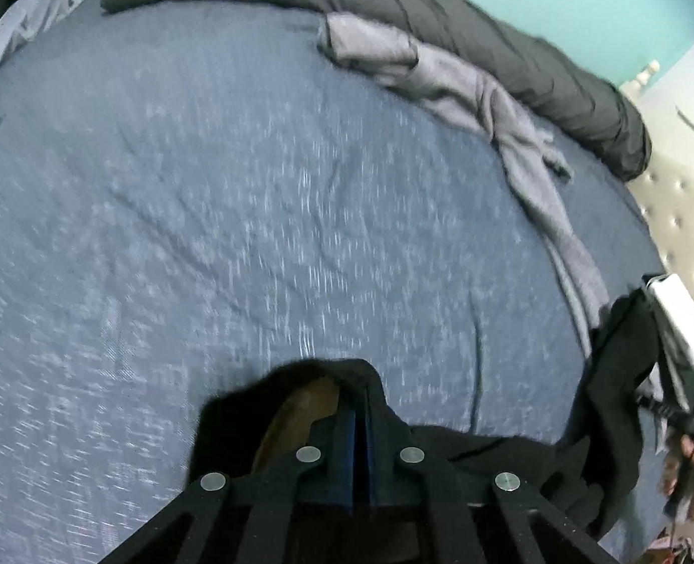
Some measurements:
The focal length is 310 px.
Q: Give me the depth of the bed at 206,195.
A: about 232 mm
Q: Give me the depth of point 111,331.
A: about 162 mm
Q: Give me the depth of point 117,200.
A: about 200 mm
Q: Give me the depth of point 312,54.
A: about 401 mm
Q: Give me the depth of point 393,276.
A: about 262 mm
